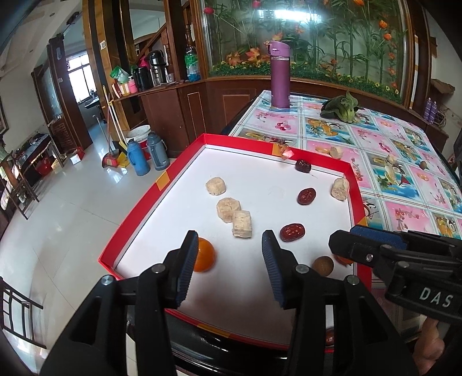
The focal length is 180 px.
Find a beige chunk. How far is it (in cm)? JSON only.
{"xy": [227, 205], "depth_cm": 19.6}
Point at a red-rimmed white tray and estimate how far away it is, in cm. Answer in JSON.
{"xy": [230, 300], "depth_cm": 13.7}
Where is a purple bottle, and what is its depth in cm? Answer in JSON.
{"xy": [278, 50], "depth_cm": 38.0}
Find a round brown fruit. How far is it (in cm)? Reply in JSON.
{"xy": [323, 264], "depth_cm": 14.1}
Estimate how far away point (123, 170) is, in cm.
169.1
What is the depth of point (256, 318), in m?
0.124
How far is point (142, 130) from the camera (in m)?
1.593
